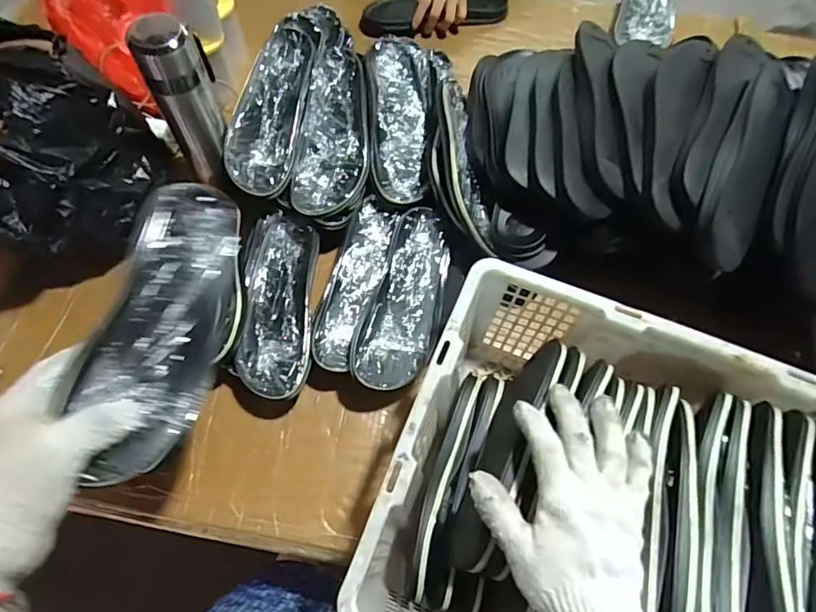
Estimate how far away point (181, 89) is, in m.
0.599
